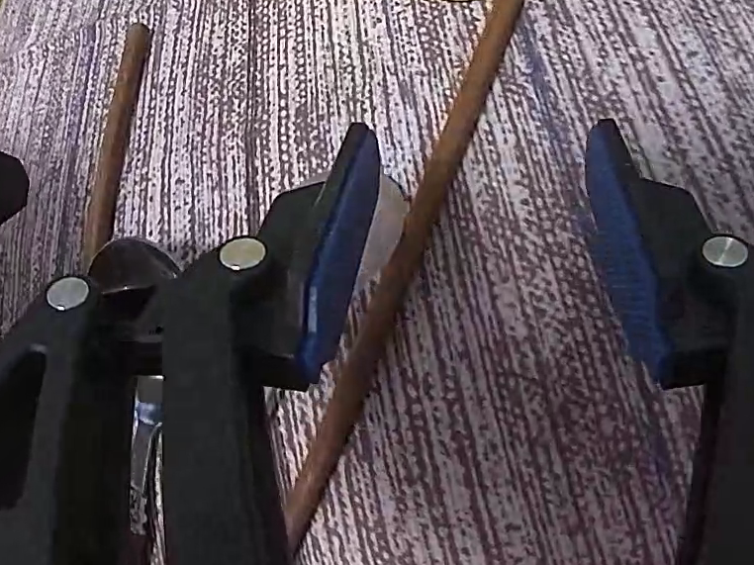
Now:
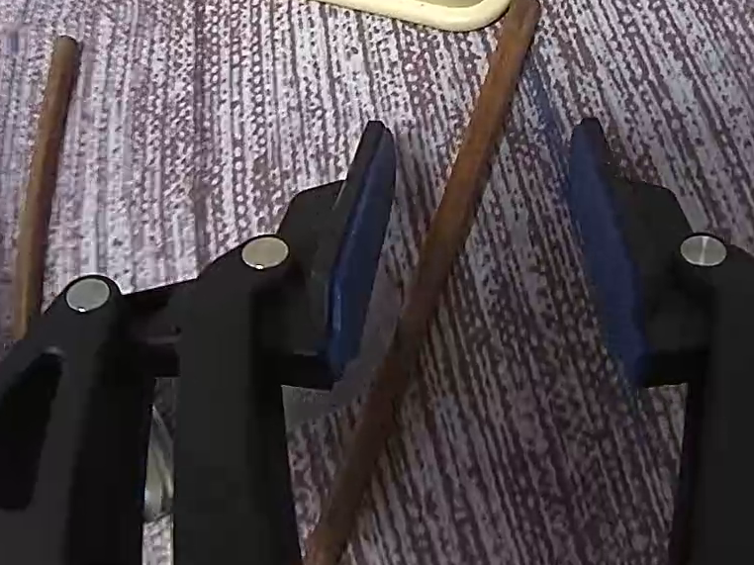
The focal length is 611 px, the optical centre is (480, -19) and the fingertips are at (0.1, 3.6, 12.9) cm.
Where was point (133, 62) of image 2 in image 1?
[196, 41]
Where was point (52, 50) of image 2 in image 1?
[126, 37]
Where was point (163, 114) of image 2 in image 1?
[222, 78]
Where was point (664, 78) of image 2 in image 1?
[632, 30]
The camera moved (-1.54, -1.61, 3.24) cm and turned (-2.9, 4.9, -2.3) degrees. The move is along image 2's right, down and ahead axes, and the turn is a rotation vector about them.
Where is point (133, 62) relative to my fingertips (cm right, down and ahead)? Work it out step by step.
Match in image 1: (196, 41)
Lens distortion: too large to triangulate
Estimated depth: about 15.1 cm
Right of the camera: about -9.8 cm
Down from the camera: about 2.3 cm
Offset = (right, down, depth) - fingertips = (-9.8, 2.3, 15.1) - (0.1, 3.6, 12.9) = (-9.9, -1.3, 2.2) cm
Is that point where the fingertips would close? no
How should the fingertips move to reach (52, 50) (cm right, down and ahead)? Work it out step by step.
Match in image 1: (126, 37)
Lens distortion: too large to triangulate
Estimated depth: about 14.9 cm
Right of the camera: about -12.8 cm
Down from the camera: about 2.1 cm
Offset = (right, down, depth) - fingertips = (-12.8, 2.1, 14.9) - (0.1, 3.6, 12.9) = (-12.9, -1.5, 2.0) cm
Is that point where the fingertips would close? no
